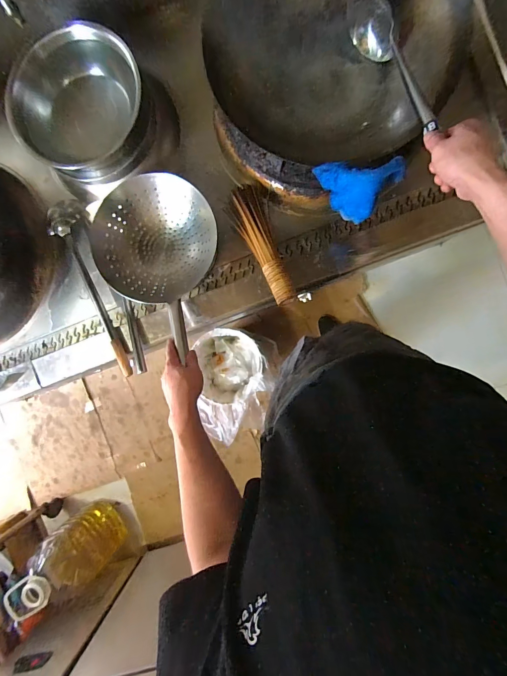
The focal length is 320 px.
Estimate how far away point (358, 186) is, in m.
0.579
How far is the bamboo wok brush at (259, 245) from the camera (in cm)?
75.9
